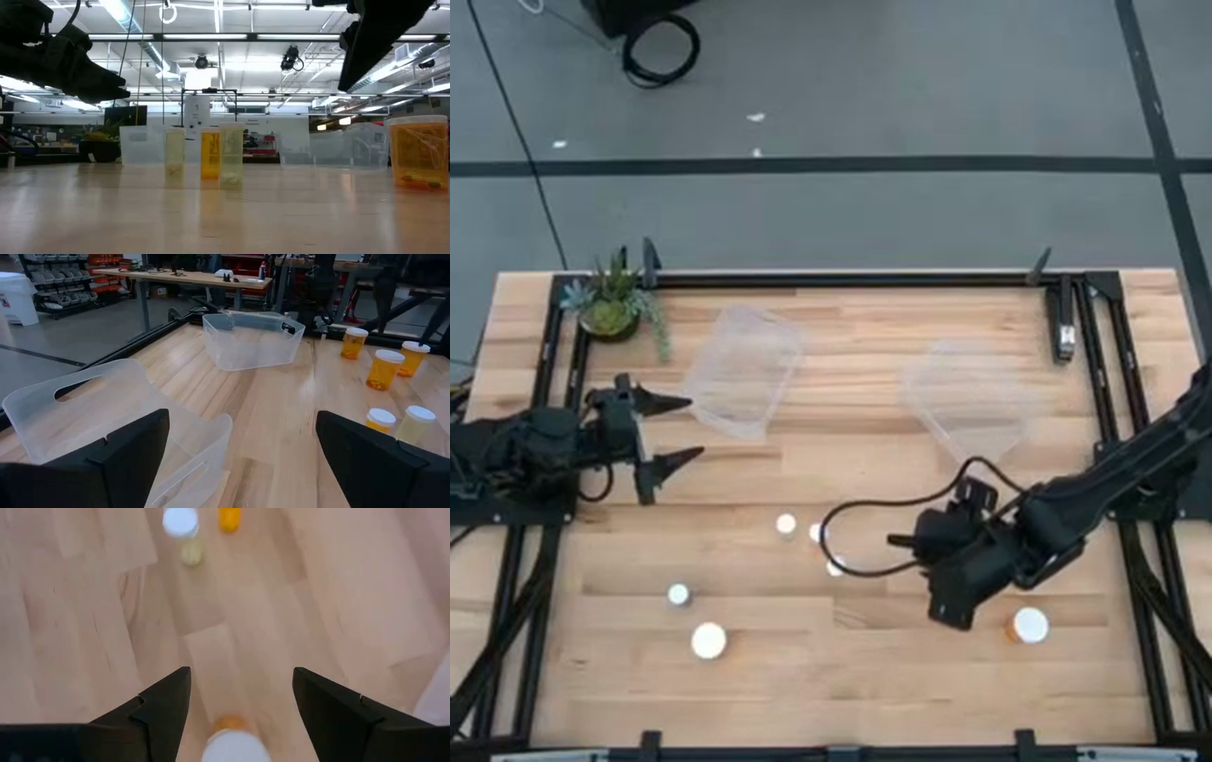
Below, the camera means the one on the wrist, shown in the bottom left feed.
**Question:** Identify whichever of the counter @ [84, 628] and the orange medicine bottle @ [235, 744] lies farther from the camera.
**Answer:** The counter, it's more distant.

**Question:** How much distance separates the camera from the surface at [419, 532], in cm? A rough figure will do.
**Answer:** The camera is 24 cm from the surface at [419, 532].

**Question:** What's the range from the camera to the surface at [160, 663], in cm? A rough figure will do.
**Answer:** Its depth is about 22 cm.

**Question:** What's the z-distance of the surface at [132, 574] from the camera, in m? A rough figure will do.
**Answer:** It's roughly 0.23 m from the lens.

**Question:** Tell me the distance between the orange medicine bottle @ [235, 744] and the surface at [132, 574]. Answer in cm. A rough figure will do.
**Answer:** Roughly 18 cm in a straight line.

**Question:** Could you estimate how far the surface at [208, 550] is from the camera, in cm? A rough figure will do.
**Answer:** It's roughly 23 cm from the lens.

